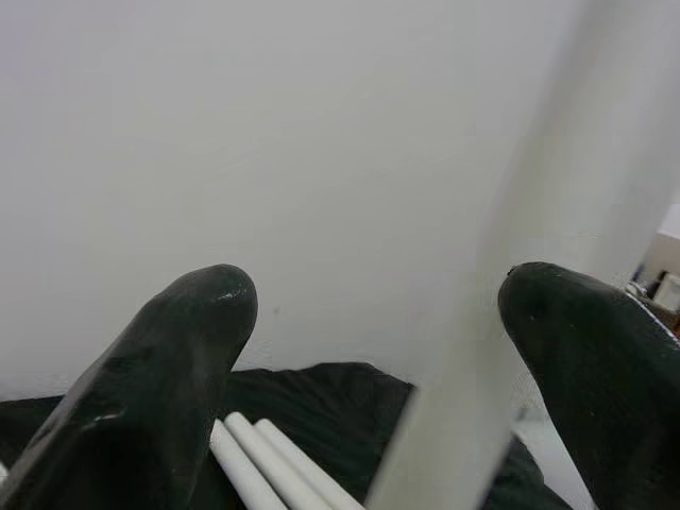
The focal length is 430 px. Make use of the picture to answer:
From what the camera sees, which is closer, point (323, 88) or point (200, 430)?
point (200, 430)

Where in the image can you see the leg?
[477, 319]

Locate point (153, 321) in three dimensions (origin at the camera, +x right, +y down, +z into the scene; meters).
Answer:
(-0.031, 0.011, 0.071)

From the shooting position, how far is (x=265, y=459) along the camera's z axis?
46.0 centimetres

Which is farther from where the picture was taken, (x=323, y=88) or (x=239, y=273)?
(x=323, y=88)

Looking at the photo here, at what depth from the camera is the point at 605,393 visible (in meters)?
0.066

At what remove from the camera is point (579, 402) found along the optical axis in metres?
0.071

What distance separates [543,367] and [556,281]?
17 millimetres

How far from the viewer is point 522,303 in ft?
0.302

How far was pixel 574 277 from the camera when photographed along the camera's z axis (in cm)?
8.6

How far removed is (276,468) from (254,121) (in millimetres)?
372

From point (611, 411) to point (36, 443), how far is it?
3.21 inches

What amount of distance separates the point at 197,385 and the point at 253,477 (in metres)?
0.428

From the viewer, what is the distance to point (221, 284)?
89 millimetres

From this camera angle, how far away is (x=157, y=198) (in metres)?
0.454

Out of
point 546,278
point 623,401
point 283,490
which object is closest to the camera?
point 623,401

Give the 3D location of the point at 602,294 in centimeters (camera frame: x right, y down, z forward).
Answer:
(4.5, 0.8, 7.6)

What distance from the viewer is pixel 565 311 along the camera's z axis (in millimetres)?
79
